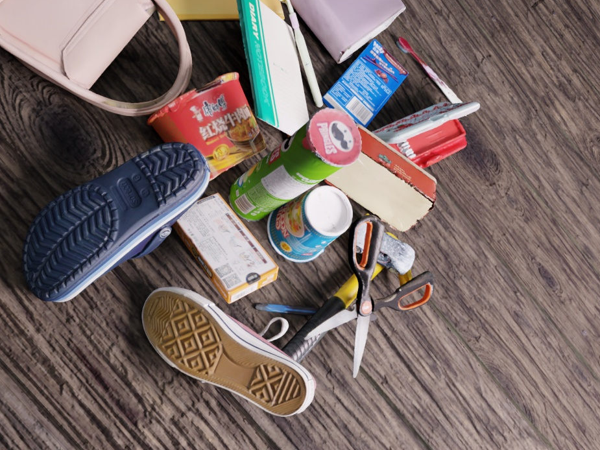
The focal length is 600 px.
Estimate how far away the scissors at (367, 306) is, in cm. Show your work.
Opposite edges: (432, 282), (352, 367)
Physical span across the line of sight ~ 16.1 cm
Span in pixels = sqrt((432 - 352)**2 + (367 - 282)**2) = 117 px
Depth = focal length * physical span / span in pixels = 600 * 16.1 / 117 = 82.6 cm
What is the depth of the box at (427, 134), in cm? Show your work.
Opposite edges: (389, 144), (480, 105)
Physical span across the line of sight ~ 16.2 cm
Span in pixels = sqrt((480 - 389)**2 + (144 - 105)**2) = 99 px
Depth = focal length * physical span / span in pixels = 600 * 16.2 / 99 = 98.2 cm
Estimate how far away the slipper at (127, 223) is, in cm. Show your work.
Opposite edges: (23, 271), (207, 163)
Physical span across the line of sight ~ 26.1 cm
Span in pixels = sqrt((207 - 23)**2 + (271 - 163)**2) = 213 px
Depth = focal length * physical span / span in pixels = 600 * 26.1 / 213 = 73.5 cm
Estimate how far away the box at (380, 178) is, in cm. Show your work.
Opposite edges: (358, 126), (405, 231)
Physical span across the line of sight ~ 17.5 cm
Span in pixels = sqrt((405 - 358)**2 + (231 - 126)**2) = 115 px
Depth = focal length * physical span / span in pixels = 600 * 17.5 / 115 = 91.3 cm
